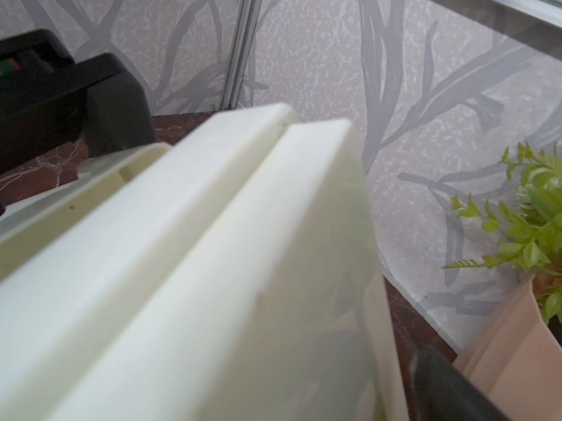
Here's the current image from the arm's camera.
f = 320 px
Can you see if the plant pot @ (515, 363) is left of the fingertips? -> no
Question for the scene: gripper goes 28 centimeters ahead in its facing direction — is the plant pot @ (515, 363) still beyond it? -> no
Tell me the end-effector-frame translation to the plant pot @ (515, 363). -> right 21.4 centimeters, down 17.6 centimeters, forward 12.4 centimeters
